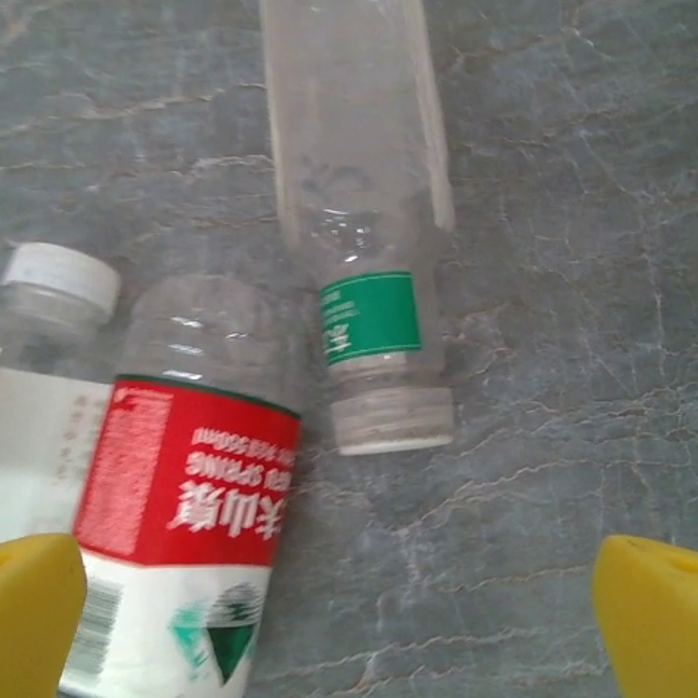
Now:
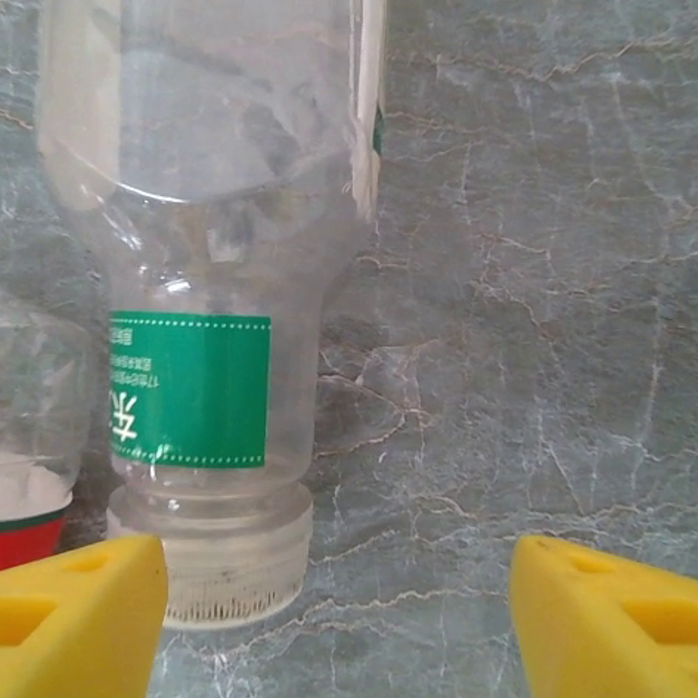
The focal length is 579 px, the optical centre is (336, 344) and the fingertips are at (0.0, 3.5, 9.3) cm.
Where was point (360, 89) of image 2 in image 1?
[434, 144]
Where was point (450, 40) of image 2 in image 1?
[476, 133]
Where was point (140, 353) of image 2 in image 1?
[346, 300]
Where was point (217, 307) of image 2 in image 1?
[382, 269]
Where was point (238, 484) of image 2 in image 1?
[408, 362]
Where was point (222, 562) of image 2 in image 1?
[407, 404]
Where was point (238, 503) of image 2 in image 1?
[410, 374]
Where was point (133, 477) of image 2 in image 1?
[351, 369]
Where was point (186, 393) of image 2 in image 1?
[374, 314]
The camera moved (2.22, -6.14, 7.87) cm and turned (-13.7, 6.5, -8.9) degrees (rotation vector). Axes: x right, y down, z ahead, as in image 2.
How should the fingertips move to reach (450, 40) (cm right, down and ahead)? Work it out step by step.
Match in image 1: (476, 133)
Lens distortion: small
With the camera's turn undone = (476, 133) rotated by (13.7, -6.5, 8.9) degrees = (466, -11)
Parallax in y = -11 − 40 = -51 px
Pixels from centre = -11 − 344 = -355 px
Depth = (focal length × move down − pixels from centre × move ahead) ÷ parallax = (579 × (-6.14) − (-355) × 7.87) ÷ (-51) = (-3555.06 − (-2793.85)) ÷ (-51) = -761.21 ÷ (-51) = 14.9 cm
Right of the camera = (x − centre x) × depth ÷ focal length = (450 − 336) × 14.9 ÷ 579 = 2.9 cm
Down from the camera = (y − centre y) × depth ÷ focal length = (40 − 344) × 14.9 ÷ 579 = -7.8 cm
From the fingertips = (right, down, depth) − fingertips = (2.9, -7.8, 14.9) − (0.0, 3.5, 9.3) = (2.9, -11.3, 5.6) cm
Between the fingers? no
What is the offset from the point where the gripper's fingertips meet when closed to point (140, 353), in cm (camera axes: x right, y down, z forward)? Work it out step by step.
Match in image 1: (346, 300)
Lens distortion: small
With the camera's turn undone = (346, 300) rotated by (13.7, -6.5, 8.9) degrees = (297, 152)
Parallax in y = 152 − 353 = -201 px
Pixels from centre = 152 − 344 = -192 px
Depth = (focal length × move down − pixels from centre × move ahead) ÷ parallax = (579 × (-6.14) − (-192) × 7.87) ÷ (-201) = (-3555.06 − (-1511.04)) ÷ (-201) = -2044.02 ÷ (-201) = 10.2 cm
Right of the camera = (x − centre x) × depth ÷ focal length = (140 − 336) × 10.2 ÷ 579 = -3.5 cm
Down from the camera = (y − centre y) × depth ÷ focal length = (353 − 344) × 10.2 ÷ 579 = 0.2 cm
From the fingertips = (right, down, depth) − fingertips = (-3.5, 0.2, 10.2) − (0.0, 3.5, 9.3) = (-3.5, -3.3, 0.9) cm
Between the fingers? no
